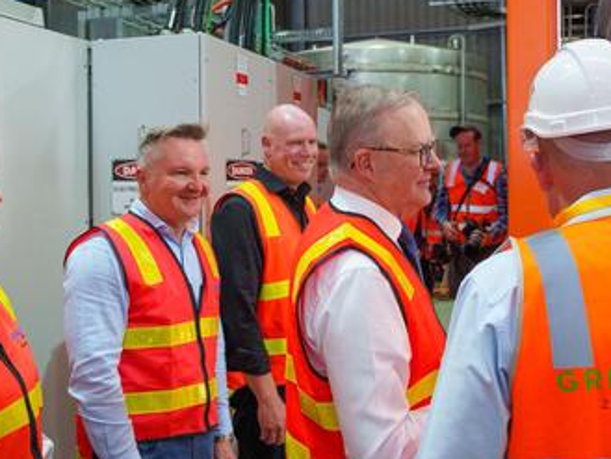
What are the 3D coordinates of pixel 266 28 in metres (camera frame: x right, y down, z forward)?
(-0.20, -1.07, 4.53)

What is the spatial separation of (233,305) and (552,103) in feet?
6.17

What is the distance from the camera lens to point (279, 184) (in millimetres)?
3149

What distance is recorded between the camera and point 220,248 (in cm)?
301

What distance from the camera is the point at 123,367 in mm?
2419

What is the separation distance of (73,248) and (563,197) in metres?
1.62

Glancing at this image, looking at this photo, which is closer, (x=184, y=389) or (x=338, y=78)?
(x=184, y=389)

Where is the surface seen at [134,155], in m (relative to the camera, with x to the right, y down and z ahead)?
(-0.67, -0.29, 3.42)

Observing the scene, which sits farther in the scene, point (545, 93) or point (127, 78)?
point (127, 78)

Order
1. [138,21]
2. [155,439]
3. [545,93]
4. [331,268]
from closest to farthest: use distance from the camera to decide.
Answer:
[545,93], [331,268], [155,439], [138,21]

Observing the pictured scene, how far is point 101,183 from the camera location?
3484mm

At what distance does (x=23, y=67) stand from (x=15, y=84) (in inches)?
2.9

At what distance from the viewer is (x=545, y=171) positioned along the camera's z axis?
1.28 meters

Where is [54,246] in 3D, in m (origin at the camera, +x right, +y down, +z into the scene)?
(-0.95, 0.07, 3.32)

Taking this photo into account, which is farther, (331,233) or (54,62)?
(54,62)

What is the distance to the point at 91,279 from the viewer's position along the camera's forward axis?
2328 mm

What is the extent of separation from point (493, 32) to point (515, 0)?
733 centimetres

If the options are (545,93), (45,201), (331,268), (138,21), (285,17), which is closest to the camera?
(545,93)

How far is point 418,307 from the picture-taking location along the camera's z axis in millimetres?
1659

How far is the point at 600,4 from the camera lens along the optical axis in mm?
4283

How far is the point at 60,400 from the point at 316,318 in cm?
195

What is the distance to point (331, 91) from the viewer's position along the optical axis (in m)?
4.87

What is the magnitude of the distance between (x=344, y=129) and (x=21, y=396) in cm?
87
